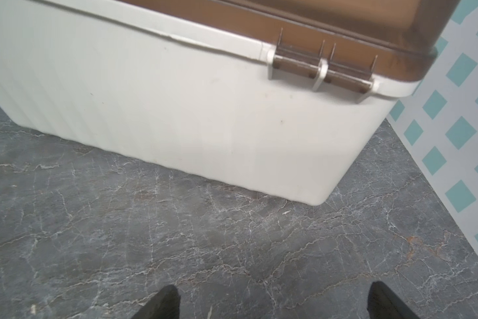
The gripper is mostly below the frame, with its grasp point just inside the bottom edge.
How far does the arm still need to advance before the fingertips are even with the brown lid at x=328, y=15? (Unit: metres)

0.074 meters

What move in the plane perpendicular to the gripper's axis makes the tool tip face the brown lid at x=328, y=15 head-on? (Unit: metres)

0.029 meters right and 0.106 meters up

